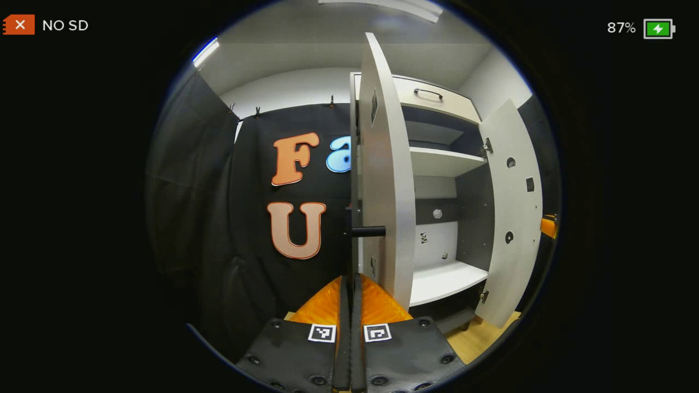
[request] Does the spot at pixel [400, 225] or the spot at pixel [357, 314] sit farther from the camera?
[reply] the spot at pixel [400, 225]
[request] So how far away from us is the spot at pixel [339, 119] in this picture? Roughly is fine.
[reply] 0.67 meters
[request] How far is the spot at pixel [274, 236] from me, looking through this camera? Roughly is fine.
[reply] 0.61 meters
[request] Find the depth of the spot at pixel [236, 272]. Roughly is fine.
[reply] 0.59 meters
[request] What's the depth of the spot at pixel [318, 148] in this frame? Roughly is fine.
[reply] 0.65 meters
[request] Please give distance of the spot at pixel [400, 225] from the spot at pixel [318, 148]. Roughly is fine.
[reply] 0.62 meters
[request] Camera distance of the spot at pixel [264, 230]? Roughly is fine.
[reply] 0.63 meters
